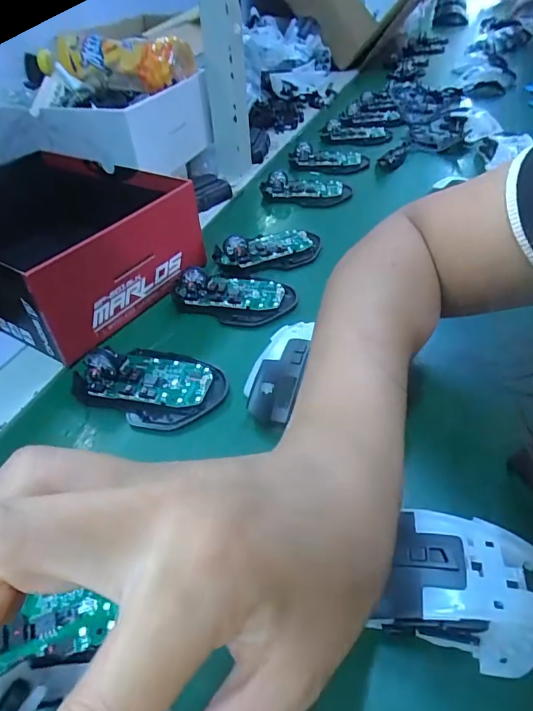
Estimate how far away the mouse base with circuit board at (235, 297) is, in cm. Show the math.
Opposite edges: (173, 287), (293, 309)
True size: about 11.3 cm
Size in the image = sqrt((293 - 173)^2 + (309 - 287)^2) = 122 px
Focal length: about 470 px
Depth = focal length * true size / size in the image = 470 * 11.3 / 122 = 43.5 cm
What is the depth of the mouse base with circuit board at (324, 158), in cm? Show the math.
Opposite edges: (289, 155), (369, 164)
True size: about 11.8 cm
Size in the image = sqrt((369 - 289)^2 + (164 - 155)^2) = 81 px
Depth = focal length * true size / size in the image = 470 * 11.8 / 81 = 68.5 cm
